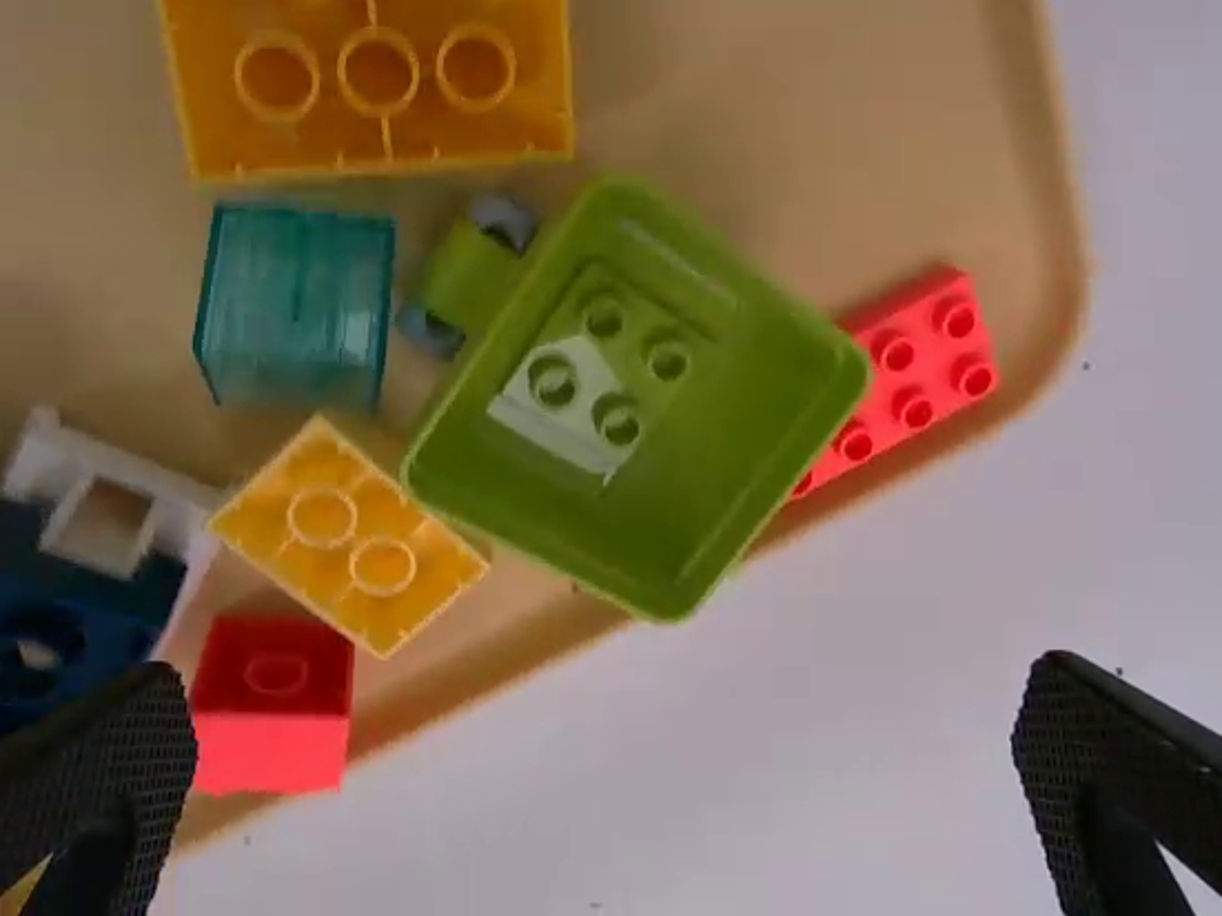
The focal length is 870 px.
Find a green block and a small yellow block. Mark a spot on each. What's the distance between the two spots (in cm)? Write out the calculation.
Green block: at (646, 395), depth ~ 16.0 cm
Small yellow block: at (322, 517), depth ~ 17.2 cm
Offset in the image plane ~ 6.8 cm
Depth offset = 17.2 - 16.0 = 1.2 cm
Total distance = sqrt(offset in the image plane**2 + depth offset**2) = sqrt(6.8**2 + 1.2**2) = 6.9 cm
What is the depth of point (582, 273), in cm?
15.1
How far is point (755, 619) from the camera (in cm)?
23.3
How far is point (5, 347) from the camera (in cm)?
16.8
